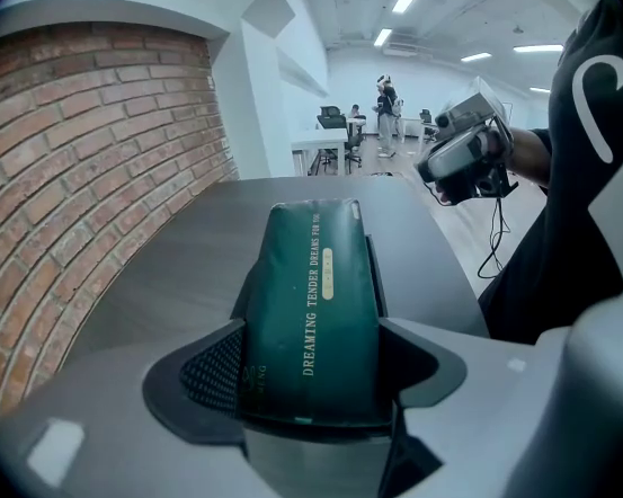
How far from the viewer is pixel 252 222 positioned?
1.334ft

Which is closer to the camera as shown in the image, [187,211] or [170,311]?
[170,311]

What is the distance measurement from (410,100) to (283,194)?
5795 millimetres

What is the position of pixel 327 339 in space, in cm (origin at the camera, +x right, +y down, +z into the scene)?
(0.8, 4.7, 8.1)

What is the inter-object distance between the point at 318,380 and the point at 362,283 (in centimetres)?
5.6

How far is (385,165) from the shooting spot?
2.70 m

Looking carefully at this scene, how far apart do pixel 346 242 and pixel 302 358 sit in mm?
71

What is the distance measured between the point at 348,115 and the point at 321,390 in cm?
553.6

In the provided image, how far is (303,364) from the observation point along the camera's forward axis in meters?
0.08

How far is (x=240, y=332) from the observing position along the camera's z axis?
0.277 feet

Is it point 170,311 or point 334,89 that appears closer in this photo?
point 170,311

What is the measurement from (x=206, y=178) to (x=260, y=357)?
75.9 centimetres

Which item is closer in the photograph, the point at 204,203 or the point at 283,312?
the point at 283,312

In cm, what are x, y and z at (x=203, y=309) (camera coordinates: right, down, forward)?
(-17.7, 10.1, 24.3)

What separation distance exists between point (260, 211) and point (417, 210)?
41.3cm

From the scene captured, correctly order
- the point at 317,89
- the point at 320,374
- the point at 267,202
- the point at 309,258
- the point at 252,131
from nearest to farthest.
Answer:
the point at 320,374 → the point at 309,258 → the point at 267,202 → the point at 252,131 → the point at 317,89

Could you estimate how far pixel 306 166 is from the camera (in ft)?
7.01

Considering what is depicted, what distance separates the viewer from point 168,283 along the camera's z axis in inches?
11.04

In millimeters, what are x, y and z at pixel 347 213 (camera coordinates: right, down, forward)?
(26, -26, 119)

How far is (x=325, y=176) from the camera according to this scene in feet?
1.92

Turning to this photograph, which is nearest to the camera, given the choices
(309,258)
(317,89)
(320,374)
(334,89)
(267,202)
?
(320,374)

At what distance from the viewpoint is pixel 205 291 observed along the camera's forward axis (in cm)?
26.8

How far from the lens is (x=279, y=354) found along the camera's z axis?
0.08 metres
